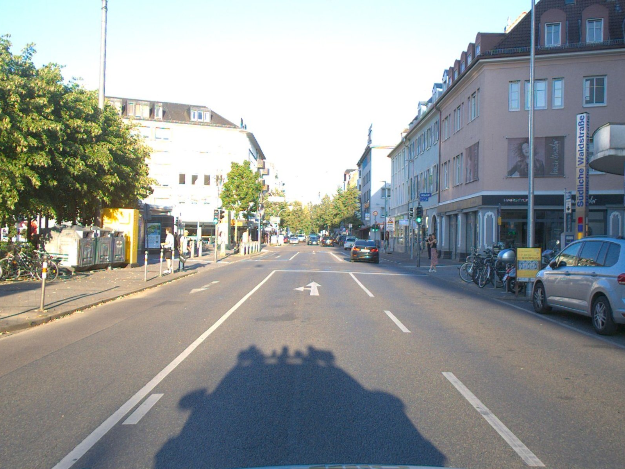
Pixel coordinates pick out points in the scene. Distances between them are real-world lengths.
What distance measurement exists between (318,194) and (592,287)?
61.8m

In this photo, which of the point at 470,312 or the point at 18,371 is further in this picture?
the point at 470,312

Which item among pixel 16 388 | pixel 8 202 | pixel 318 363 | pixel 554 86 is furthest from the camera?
pixel 554 86

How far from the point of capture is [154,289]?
1843 centimetres

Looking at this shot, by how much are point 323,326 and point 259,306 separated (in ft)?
11.0

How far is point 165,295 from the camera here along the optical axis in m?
16.7

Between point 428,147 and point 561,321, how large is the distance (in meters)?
42.0

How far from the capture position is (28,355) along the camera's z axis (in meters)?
8.42

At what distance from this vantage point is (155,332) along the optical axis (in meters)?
9.87

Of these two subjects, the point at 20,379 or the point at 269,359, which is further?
the point at 269,359

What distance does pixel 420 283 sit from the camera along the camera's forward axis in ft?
65.9

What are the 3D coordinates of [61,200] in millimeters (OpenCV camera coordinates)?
(-9621, -1226, 24356)

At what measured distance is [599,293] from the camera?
10885mm

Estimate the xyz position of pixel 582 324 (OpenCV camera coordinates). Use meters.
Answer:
(4.91, 1.57, 11.38)

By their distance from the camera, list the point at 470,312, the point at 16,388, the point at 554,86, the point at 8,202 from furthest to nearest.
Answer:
the point at 554,86 → the point at 8,202 → the point at 470,312 → the point at 16,388

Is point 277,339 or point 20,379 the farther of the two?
point 277,339

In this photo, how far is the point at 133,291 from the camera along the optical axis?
57.1ft

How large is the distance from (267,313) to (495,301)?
5821 mm

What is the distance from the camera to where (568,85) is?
111ft

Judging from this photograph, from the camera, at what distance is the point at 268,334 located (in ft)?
31.9

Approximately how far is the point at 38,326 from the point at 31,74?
45.3ft

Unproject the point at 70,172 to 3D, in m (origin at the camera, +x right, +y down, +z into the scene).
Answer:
(-8.68, -2.12, 22.83)

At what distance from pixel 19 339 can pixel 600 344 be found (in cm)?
871
